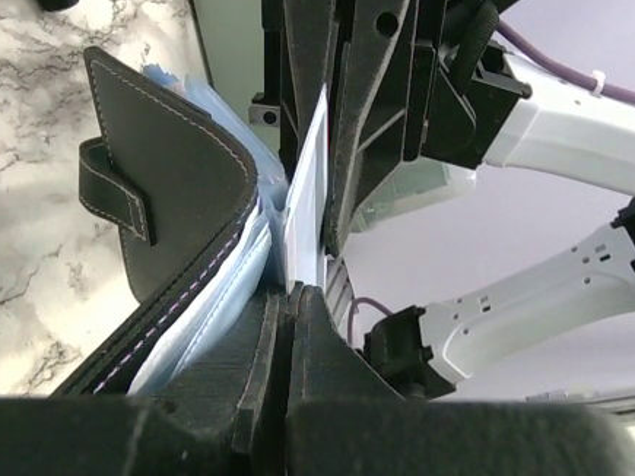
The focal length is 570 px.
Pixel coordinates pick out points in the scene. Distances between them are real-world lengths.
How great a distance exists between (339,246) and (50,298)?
6.46 inches

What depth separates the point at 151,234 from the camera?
0.167 metres

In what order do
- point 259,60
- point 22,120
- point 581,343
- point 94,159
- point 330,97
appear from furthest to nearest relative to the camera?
1. point 581,343
2. point 259,60
3. point 22,120
4. point 330,97
5. point 94,159

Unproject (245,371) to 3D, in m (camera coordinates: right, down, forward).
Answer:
(-0.011, 0.020, 0.088)

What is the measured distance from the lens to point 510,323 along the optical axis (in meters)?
0.488

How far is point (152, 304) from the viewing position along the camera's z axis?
0.091 m

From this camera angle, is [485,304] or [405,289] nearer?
[485,304]

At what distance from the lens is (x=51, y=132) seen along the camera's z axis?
30.0cm

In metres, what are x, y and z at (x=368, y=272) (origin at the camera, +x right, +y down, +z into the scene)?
(0.078, 0.052, 0.874)

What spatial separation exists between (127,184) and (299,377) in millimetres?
102

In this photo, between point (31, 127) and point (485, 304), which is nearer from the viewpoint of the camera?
point (31, 127)

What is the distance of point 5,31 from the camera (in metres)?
0.282

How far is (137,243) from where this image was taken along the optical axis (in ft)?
0.574

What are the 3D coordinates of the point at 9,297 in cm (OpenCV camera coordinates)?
(-13.5, 2.6, 25.0)

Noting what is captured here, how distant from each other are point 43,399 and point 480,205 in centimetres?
82.2

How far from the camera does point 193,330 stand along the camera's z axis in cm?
9.5

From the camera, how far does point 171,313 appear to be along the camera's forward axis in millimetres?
91

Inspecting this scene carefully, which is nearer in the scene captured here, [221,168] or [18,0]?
[221,168]

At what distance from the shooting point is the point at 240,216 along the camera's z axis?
111 millimetres

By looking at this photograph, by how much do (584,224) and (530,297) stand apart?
37.5cm

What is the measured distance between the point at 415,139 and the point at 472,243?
2.035 ft

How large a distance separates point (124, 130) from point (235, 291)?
0.239 feet

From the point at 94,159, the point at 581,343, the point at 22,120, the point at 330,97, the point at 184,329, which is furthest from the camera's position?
the point at 581,343
